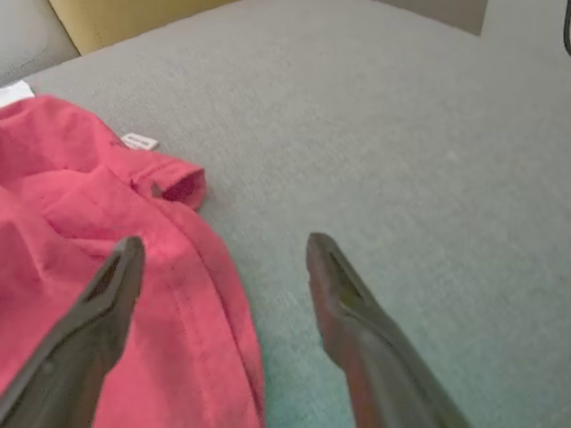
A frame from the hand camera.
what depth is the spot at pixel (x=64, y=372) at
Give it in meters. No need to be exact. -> roughly 0.06 m
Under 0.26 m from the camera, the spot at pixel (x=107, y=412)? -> yep
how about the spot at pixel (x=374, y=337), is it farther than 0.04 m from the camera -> yep
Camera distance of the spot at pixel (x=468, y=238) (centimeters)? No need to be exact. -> roughly 19 cm
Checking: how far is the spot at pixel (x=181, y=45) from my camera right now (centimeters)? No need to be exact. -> roughly 37 cm
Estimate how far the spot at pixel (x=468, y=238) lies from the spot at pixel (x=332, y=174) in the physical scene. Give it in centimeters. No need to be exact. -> roughly 7 cm
